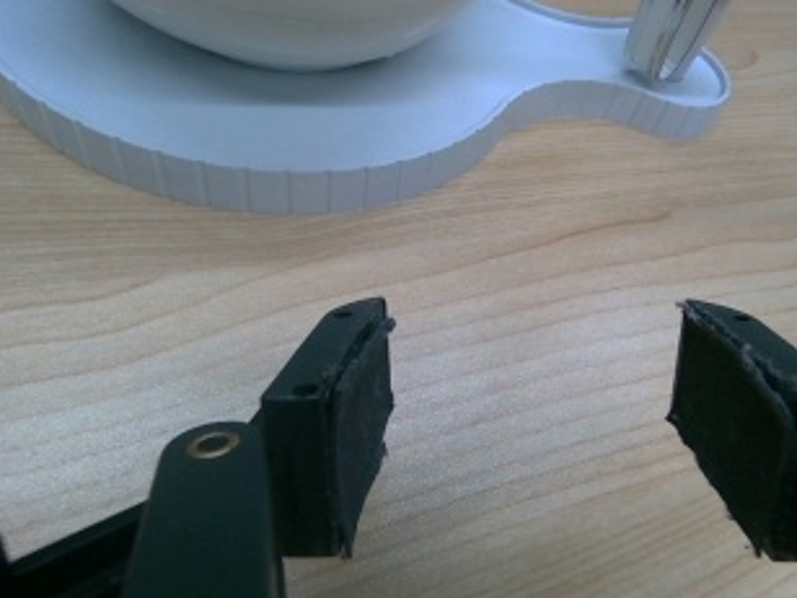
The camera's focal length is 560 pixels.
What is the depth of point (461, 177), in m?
0.18
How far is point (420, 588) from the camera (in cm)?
10.9
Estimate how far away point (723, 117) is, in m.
0.24
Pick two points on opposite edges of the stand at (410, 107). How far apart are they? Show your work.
Physical size ≈ 22.9 cm
Edges: (9, 107), (723, 107)
Size in the image = 723 - 9 = 714 px
